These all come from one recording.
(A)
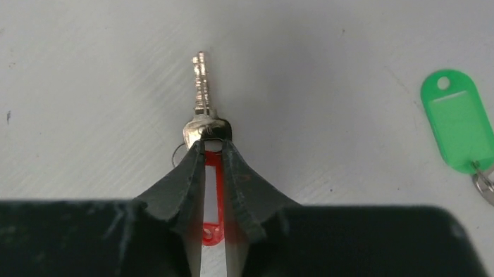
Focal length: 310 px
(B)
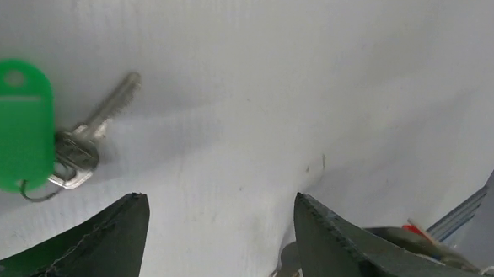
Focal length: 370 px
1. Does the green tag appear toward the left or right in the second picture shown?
left
